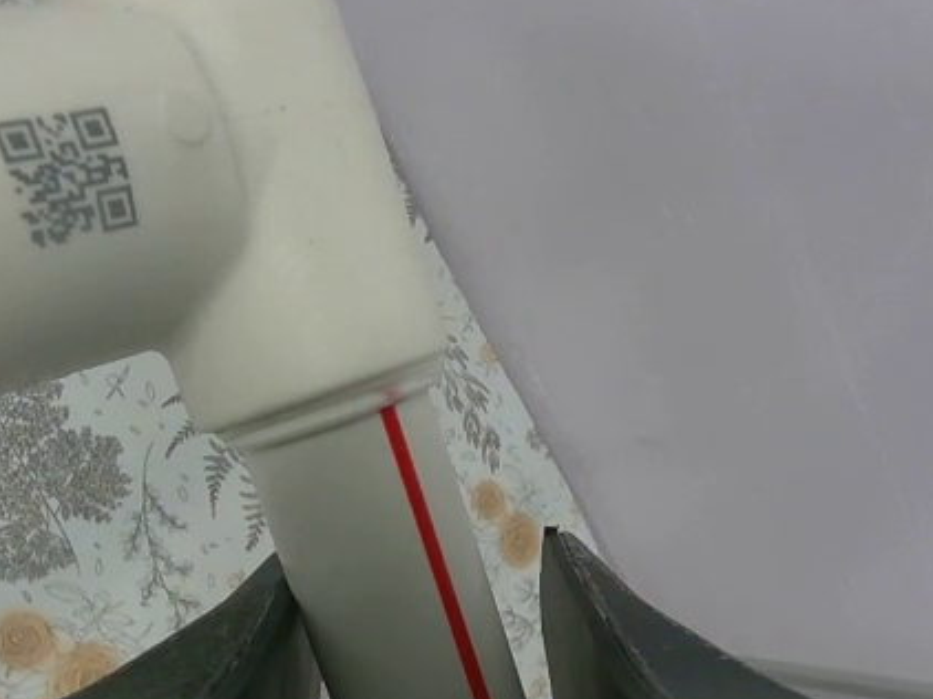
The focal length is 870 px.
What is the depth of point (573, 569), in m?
0.122
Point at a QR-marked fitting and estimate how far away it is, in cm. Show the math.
Location: (65, 160)
Endpoints: (52, 116), (78, 230)
Apparent span = √((78 - 52)² + (230 - 116)²) = 117 px
True span ≈ 1.0 cm
Depth = focal length · true span / apparent span = 870 · 1.0 / 117 = 7.4 cm
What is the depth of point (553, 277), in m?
0.564
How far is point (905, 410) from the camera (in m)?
0.458
